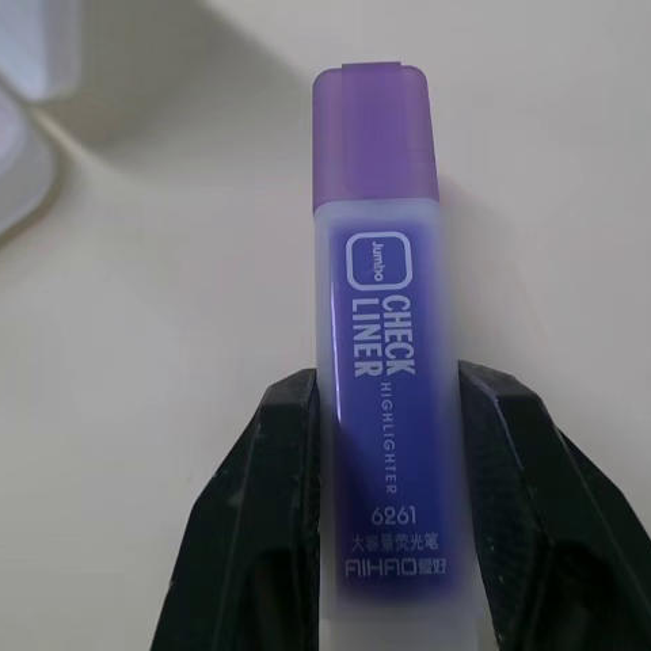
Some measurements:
Teleop here, how wide is the purple marker so I can set the jaws in m? Format: JSON
=> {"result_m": 0.022}
What's the real length of the purple marker, longest dimension in m? Format: JSON
=> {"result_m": 0.097}
How far into the scene is the purple marker, counting from the camera in m? Format: JSON
=> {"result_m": 0.079}
